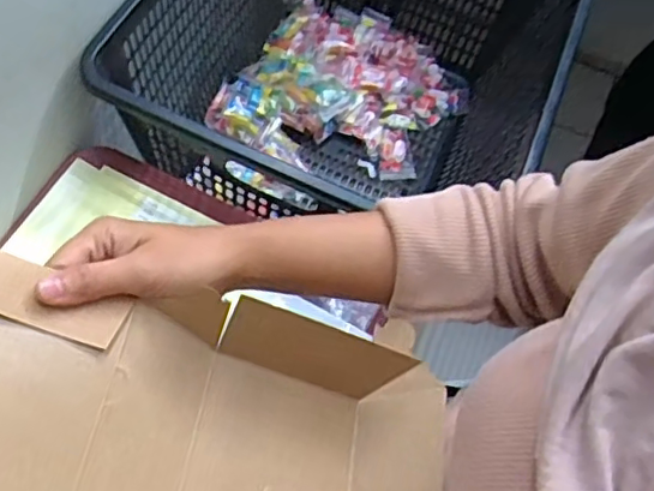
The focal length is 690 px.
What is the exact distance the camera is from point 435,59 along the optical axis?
1.111 meters

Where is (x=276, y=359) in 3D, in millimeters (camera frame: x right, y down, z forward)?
(-29, 61, 383)

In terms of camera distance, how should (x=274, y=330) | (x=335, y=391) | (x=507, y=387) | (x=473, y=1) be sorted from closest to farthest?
(x=507, y=387), (x=274, y=330), (x=335, y=391), (x=473, y=1)

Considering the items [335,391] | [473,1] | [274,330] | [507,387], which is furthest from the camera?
[473,1]

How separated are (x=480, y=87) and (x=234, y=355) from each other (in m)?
0.878

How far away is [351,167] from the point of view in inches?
39.79

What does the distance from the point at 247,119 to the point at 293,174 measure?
366 millimetres

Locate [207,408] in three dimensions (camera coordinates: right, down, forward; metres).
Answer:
(-0.063, 0.083, 0.363)

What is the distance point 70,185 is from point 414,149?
1.724 ft

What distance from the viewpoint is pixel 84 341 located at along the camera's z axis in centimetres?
33.6

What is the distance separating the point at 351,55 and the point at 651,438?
883mm

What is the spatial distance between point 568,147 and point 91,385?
1545 millimetres

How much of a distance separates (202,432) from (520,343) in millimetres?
161

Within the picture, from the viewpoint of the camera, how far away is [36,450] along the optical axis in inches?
12.49

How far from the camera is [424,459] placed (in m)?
0.396

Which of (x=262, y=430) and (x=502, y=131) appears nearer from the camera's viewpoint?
(x=262, y=430)

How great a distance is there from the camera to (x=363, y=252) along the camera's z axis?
403 millimetres

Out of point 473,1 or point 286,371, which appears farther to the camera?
point 473,1

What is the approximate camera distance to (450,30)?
1.094 meters

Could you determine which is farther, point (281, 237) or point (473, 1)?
point (473, 1)

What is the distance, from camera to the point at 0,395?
1.034 ft

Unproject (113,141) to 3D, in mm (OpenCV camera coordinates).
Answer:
(-234, -114, 727)

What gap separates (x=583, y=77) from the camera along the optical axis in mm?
1727
